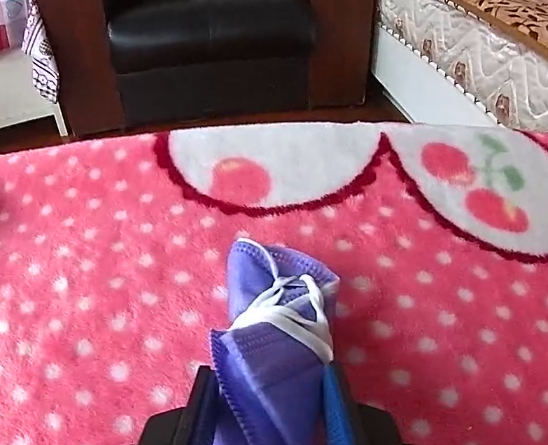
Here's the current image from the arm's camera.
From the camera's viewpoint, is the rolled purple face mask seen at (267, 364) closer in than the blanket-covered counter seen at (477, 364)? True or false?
true
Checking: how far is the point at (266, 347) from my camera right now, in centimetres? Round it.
That's 12 centimetres.
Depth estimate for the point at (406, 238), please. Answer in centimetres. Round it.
Depth: 19 centimetres.
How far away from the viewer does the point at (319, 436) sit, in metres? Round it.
Looks like 0.12 metres.
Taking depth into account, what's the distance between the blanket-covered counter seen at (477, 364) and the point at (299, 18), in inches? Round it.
43 inches or so.
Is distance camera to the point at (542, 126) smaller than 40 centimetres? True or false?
false
